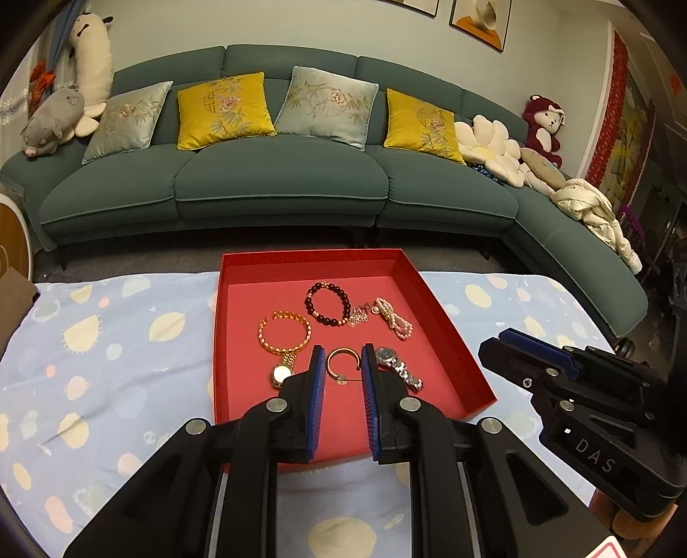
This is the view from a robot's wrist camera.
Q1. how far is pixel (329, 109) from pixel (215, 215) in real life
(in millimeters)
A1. 671mm.

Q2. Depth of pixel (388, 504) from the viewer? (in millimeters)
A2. 166mm.

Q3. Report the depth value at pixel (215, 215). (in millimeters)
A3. 739mm.

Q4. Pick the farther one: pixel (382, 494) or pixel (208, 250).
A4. Pixel (208, 250).

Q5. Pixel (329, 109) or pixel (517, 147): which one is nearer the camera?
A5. Pixel (329, 109).

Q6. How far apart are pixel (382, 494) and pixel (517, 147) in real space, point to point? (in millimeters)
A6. 1982mm.

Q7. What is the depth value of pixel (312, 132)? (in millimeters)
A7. 999mm.

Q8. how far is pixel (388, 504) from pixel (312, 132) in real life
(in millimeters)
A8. 1204mm.

